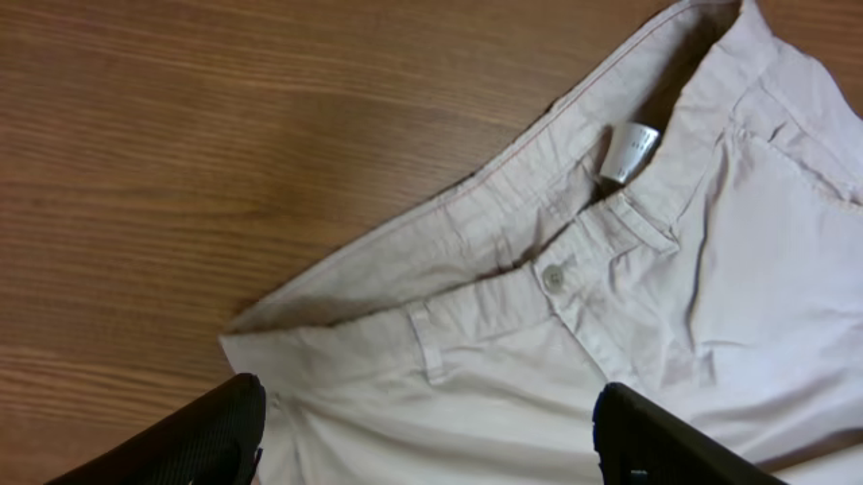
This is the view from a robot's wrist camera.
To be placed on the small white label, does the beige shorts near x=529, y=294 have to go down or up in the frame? up
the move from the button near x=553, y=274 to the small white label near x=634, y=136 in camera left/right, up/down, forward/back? right by 5.4 cm, up by 9.5 cm, back by 0.7 cm
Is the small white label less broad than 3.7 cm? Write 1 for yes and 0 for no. 1
